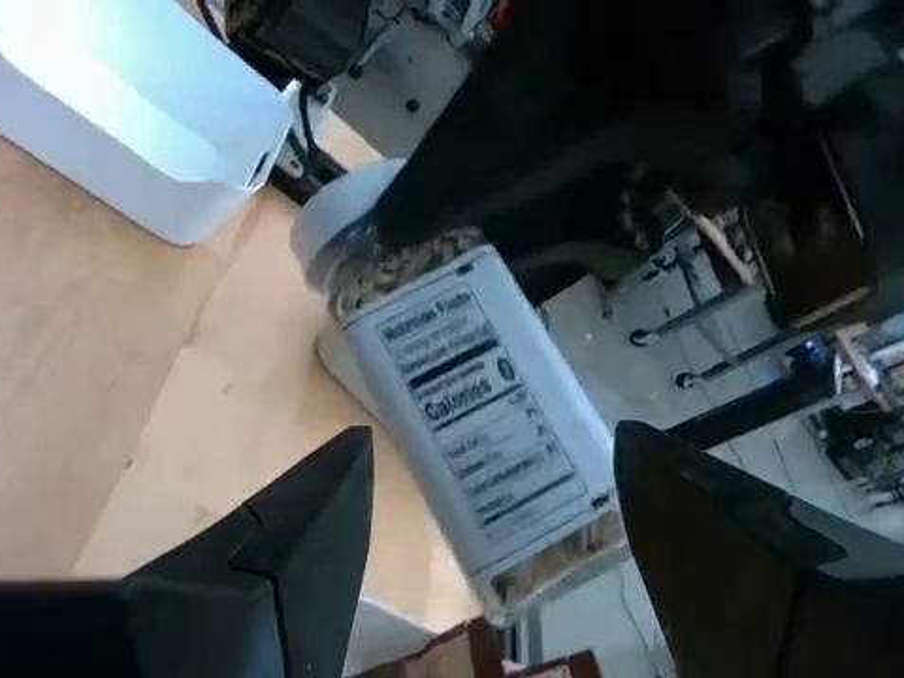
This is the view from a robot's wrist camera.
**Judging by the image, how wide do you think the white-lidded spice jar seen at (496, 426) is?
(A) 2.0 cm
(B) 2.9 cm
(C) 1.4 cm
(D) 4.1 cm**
(D) 4.1 cm

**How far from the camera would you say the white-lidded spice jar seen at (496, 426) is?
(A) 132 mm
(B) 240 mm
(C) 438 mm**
(A) 132 mm

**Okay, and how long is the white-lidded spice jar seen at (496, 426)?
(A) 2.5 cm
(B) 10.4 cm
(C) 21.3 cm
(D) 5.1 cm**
(B) 10.4 cm

